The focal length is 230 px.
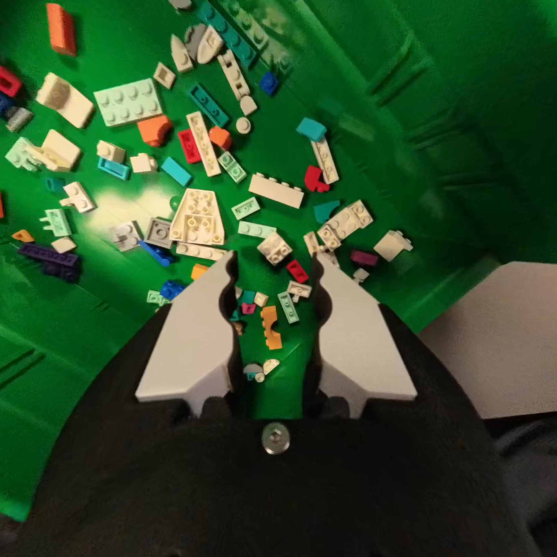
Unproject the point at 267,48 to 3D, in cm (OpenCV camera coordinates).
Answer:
(-0.5, -11.3, 11.5)

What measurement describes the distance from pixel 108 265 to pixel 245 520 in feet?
0.555

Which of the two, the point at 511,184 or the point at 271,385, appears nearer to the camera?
the point at 511,184

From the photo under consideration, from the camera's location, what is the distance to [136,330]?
16.9 centimetres

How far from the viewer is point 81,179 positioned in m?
0.141

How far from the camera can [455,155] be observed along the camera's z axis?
0.085m

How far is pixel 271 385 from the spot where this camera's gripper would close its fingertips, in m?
0.103

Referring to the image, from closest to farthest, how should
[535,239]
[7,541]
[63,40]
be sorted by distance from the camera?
[535,239] < [63,40] < [7,541]

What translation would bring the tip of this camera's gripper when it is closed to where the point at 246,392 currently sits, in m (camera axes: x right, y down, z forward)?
(-0.027, 0.110, 0.041)

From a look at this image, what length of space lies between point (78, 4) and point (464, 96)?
0.593 feet

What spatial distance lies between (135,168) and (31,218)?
0.261 ft

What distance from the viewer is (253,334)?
180 mm

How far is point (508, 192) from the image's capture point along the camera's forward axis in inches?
3.17

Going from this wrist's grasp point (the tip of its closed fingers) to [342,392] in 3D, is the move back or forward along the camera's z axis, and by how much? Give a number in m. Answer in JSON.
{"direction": "back", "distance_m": 0.084}

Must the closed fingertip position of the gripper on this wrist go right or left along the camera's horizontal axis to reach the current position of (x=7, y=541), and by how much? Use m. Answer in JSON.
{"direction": "left", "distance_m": 1.225}

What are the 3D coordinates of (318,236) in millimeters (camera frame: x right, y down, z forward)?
(27, -28, 158)

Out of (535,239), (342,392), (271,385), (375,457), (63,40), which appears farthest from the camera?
(271,385)

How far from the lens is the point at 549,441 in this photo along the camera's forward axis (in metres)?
0.284

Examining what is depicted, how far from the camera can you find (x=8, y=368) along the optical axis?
109 millimetres

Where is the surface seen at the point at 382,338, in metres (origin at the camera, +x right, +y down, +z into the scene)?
(0.035, 0.020, 0.079)

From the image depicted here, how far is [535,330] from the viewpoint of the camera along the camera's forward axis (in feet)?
0.630

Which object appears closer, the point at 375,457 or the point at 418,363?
the point at 375,457

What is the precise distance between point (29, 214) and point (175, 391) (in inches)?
6.64

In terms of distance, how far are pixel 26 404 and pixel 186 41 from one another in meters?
0.191

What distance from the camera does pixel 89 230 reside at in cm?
15.0

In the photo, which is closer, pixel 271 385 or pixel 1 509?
pixel 1 509

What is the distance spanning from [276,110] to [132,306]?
16.0 cm
